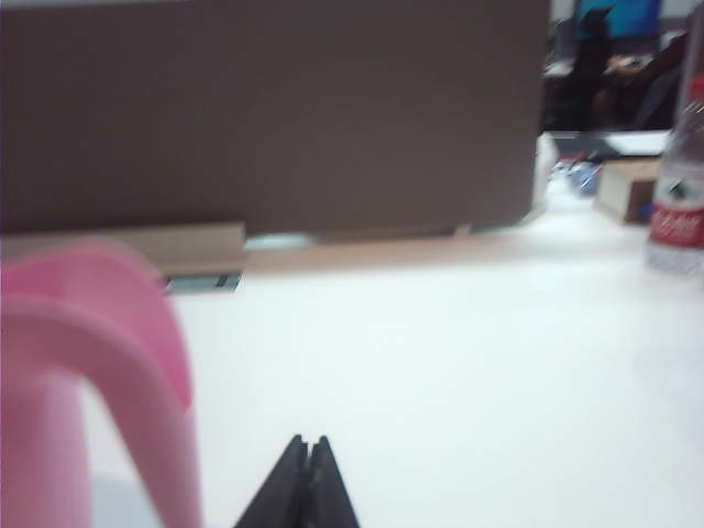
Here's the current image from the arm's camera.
> Give me the depth of the point at (386, 143). In cm, please. Answer in JSON.
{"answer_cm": 69.7}
> The point at (271, 138) — depth in cm? Answer in JSON.
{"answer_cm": 68.6}
> Who's closer to the camera, the point at (615, 164) or the point at (271, 169)? Answer in JSON.
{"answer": "point at (271, 169)"}
> In this image, which is closer: the point at (366, 405) or the point at (502, 216)? Answer in JSON.
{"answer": "point at (366, 405)"}
> What is the depth value of the point at (246, 246) in cm? Answer in JSON.
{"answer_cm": 76.7}
> The point at (502, 216) and the point at (246, 246): distance in cm? Answer in JSON.
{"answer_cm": 39.1}
> What's the as-the-crow-flies distance from the point at (271, 138) to the point at (366, 405) in cm? Answer in JSON.
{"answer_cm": 41.3}
